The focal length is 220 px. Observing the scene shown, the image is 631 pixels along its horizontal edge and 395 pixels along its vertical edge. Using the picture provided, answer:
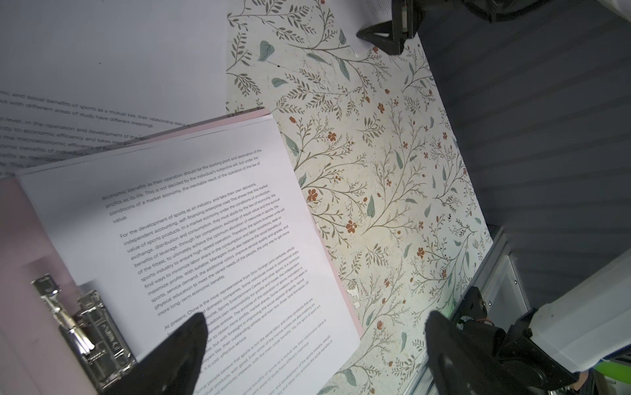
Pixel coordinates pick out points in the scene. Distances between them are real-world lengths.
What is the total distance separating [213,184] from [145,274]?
0.307 ft

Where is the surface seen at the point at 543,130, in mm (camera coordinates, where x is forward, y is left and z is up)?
(451, -463, 128)

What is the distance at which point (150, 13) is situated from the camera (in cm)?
22.3

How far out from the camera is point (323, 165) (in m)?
0.310

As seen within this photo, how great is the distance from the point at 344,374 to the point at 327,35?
0.452 m

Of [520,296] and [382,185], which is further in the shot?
[520,296]

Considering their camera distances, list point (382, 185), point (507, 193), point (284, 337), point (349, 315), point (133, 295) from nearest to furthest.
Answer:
point (133, 295), point (284, 337), point (349, 315), point (382, 185), point (507, 193)

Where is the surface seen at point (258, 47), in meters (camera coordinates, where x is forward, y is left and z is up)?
(0.280, 0.073, 0.177)

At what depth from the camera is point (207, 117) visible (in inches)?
9.42

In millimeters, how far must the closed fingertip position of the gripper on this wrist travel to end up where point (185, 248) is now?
168

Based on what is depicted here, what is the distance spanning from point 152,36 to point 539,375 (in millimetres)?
604

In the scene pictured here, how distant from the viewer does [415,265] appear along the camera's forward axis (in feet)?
1.262

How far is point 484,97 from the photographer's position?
0.500m

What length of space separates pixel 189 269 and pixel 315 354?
0.172m

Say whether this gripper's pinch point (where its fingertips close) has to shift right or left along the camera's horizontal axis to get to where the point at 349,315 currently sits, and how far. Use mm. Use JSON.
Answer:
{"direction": "right", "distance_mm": 46}

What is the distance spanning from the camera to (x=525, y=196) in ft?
1.694

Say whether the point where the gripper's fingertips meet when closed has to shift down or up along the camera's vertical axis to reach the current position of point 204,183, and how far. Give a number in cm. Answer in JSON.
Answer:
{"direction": "up", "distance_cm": 6.5}

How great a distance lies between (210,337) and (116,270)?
0.323ft

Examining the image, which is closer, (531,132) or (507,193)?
(531,132)

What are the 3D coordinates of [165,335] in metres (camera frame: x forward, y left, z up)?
(0.193, 0.132, -0.113)

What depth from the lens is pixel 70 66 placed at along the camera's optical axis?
187 mm

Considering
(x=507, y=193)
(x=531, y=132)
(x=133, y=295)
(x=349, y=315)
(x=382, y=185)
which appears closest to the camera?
(x=133, y=295)

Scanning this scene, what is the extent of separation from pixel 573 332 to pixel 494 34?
498mm

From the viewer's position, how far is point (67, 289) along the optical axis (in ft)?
0.539

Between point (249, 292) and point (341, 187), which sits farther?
point (341, 187)

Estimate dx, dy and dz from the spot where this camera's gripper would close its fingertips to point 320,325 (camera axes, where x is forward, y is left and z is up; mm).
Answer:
(180, -6, -97)

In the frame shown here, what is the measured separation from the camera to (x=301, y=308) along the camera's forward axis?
0.264m
